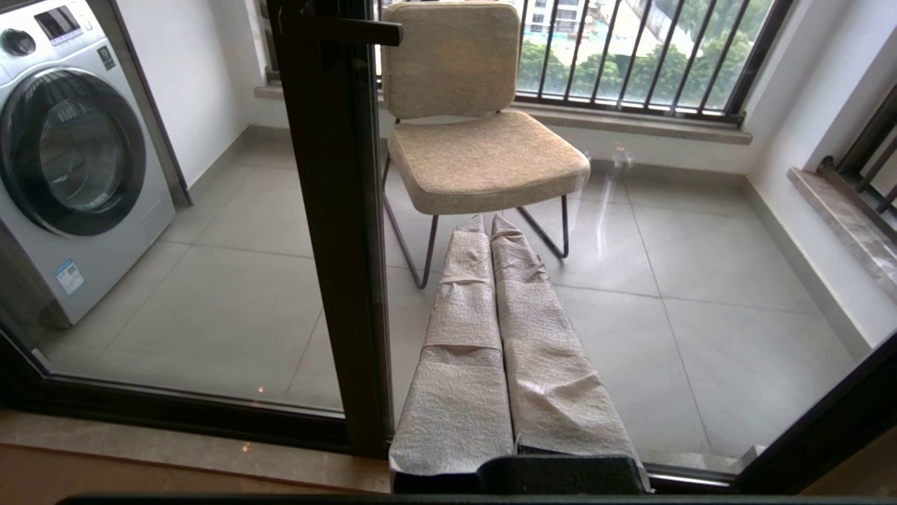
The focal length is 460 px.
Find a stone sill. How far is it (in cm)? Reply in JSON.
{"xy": [870, 246], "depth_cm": 143.7}
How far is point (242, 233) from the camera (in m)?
1.798
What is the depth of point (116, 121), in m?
1.433
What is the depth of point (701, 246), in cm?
185.2
